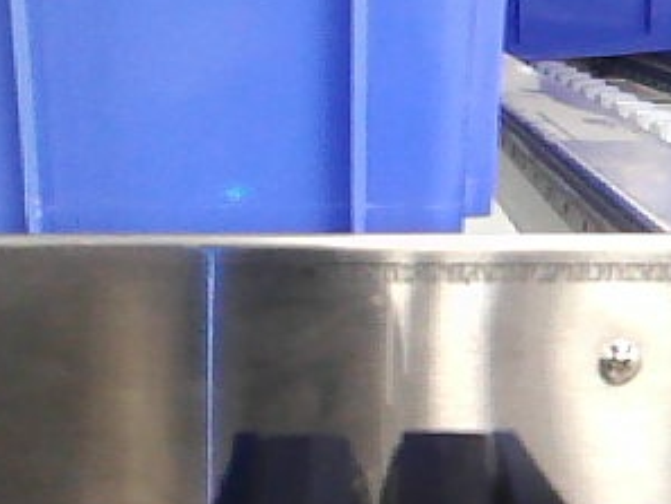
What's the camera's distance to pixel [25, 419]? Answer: 24 centimeters
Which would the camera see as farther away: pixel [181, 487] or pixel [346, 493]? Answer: Pixel [181, 487]
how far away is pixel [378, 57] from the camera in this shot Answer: 24 centimeters
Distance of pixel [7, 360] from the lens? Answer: 23 centimeters
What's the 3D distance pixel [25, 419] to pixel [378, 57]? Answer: 11 centimeters
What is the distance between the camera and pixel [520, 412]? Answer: 24 centimeters
